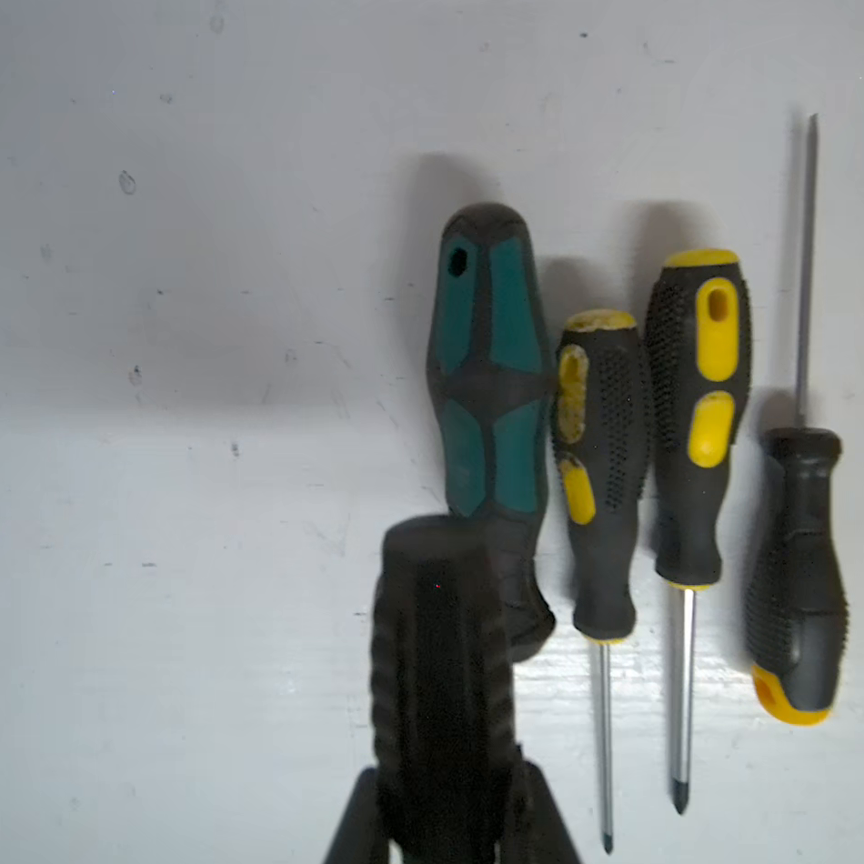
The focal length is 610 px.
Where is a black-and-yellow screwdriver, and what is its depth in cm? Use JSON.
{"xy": [602, 373], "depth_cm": 14.6}
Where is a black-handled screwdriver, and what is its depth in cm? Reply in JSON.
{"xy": [796, 604], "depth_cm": 16.1}
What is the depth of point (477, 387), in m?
0.142
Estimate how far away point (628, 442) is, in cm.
14.9
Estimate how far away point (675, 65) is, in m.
0.159
